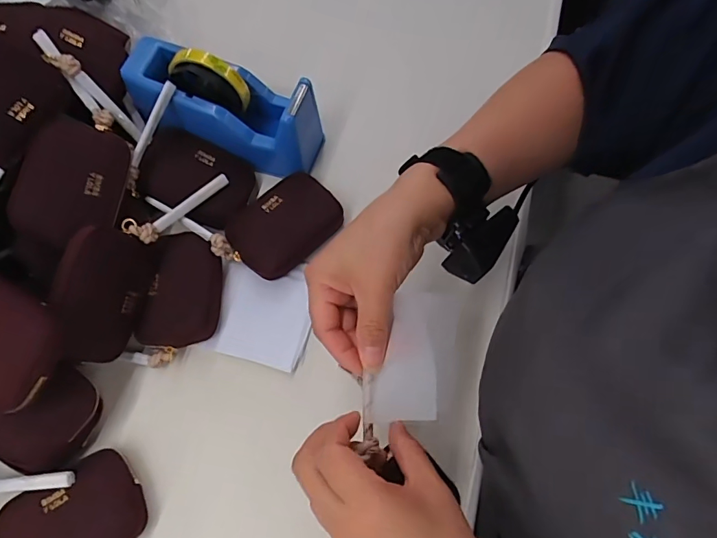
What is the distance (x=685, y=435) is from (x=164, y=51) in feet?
1.71

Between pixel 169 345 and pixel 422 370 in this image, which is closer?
pixel 422 370

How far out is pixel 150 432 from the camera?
1.338 feet

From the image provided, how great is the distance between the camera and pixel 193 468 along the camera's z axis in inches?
16.42

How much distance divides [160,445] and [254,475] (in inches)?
3.84

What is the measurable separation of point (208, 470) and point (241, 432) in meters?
0.05

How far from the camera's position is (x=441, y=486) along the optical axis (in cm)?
27.4

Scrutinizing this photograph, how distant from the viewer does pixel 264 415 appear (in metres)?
0.45

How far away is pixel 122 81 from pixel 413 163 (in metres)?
0.32

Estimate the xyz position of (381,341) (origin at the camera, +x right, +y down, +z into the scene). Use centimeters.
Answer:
(1.5, 4.9, 30.4)

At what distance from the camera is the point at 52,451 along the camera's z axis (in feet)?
1.15

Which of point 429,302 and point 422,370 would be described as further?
point 429,302

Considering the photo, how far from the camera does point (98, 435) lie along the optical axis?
1.295 feet

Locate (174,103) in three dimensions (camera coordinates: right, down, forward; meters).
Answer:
(-0.187, -0.167, 0.435)

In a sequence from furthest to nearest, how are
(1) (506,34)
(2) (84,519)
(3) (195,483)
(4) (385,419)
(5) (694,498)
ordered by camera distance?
(1) (506,34) → (3) (195,483) → (2) (84,519) → (4) (385,419) → (5) (694,498)

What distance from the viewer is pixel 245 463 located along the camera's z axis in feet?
1.44

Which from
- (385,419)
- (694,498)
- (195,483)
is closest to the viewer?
(694,498)

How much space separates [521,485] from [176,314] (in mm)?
319

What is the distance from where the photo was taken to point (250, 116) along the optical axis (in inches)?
19.31

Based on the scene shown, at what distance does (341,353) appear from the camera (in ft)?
1.02

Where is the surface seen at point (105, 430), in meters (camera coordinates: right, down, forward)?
(-0.236, 0.150, 0.397)

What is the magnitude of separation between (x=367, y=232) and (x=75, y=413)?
0.29 metres

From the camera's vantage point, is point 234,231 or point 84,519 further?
point 234,231
